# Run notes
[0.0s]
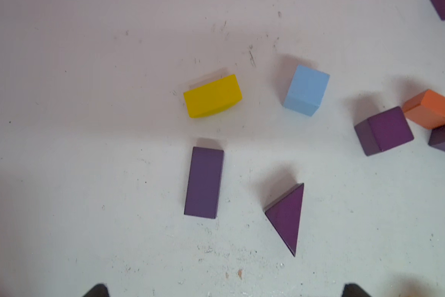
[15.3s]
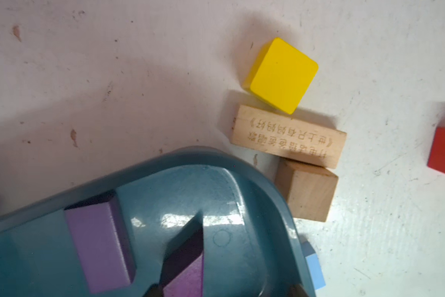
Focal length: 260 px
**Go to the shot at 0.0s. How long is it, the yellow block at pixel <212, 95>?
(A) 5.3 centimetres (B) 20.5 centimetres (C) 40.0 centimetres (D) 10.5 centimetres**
(A)

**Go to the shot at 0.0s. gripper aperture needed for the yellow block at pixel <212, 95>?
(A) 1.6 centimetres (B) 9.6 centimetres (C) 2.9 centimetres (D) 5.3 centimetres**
(C)

